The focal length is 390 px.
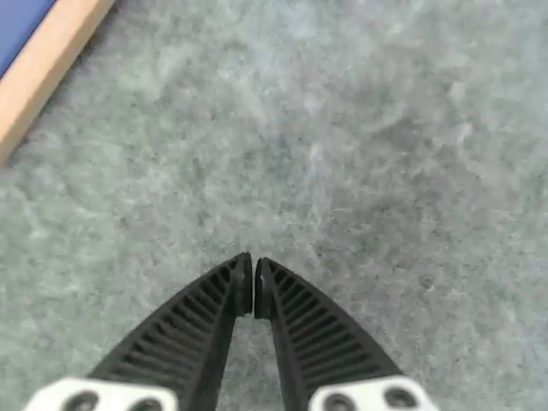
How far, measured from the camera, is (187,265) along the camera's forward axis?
5.10 inches

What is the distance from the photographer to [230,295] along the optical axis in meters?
0.11

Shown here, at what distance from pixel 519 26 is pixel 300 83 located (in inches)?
4.05

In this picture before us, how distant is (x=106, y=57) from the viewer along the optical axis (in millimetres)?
129

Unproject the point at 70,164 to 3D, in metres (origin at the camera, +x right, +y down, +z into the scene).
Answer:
(-0.063, -0.011, 0.124)

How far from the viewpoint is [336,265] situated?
141 mm

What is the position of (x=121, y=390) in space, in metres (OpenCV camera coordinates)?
(-0.028, 0.035, 0.073)

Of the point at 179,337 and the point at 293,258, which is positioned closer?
the point at 179,337

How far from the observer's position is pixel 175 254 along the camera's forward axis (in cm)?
12.9

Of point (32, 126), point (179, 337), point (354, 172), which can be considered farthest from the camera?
point (354, 172)

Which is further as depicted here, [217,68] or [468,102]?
[468,102]

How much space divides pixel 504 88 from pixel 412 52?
0.04 meters

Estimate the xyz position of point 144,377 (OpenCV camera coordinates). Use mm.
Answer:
(-25, 36, 79)

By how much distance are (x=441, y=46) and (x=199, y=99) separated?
100 millimetres

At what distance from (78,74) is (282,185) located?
0.08m

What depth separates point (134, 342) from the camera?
0.286 feet

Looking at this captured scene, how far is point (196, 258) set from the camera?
0.428 feet

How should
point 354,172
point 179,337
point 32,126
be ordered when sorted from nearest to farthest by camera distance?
point 179,337 < point 32,126 < point 354,172

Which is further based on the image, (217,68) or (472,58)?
(472,58)

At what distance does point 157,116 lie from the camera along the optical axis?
0.433 ft

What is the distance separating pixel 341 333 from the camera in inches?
3.66

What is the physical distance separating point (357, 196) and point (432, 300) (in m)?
0.05

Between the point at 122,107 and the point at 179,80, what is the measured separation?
2.1 cm
